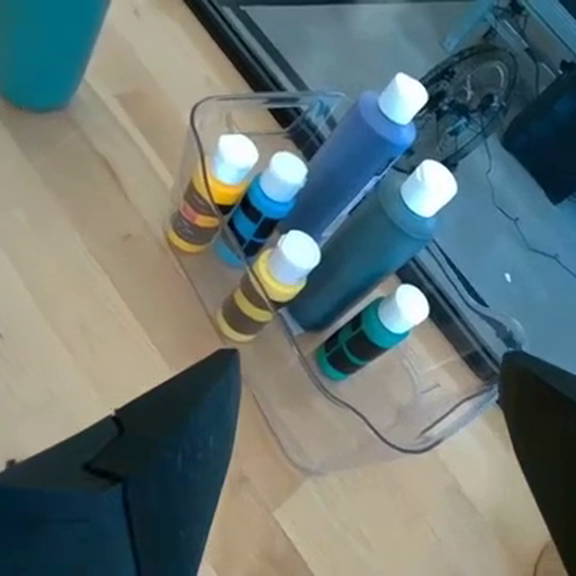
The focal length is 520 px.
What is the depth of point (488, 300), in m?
1.962
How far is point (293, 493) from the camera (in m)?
0.341
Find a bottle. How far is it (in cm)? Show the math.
Location: (381, 237)
Edges: (348, 217), (393, 271)
Size in the image = √((393 − 348)² + (271 − 217)²) = 70 px
Physical size ≈ 4.6 cm
Depth = focal length × physical size / size in the image = 520 × 4.6 / 70 = 34.2 cm
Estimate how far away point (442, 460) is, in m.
0.417
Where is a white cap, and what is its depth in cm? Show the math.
Location: (402, 101)
Edges: (388, 116), (418, 80)
Size in the image = √((418 − 388)² + (116 − 80)²) = 47 px
Physical size ≈ 3.0 cm
Depth = focal length × physical size / size in the image = 520 × 3.0 / 47 = 33.2 cm
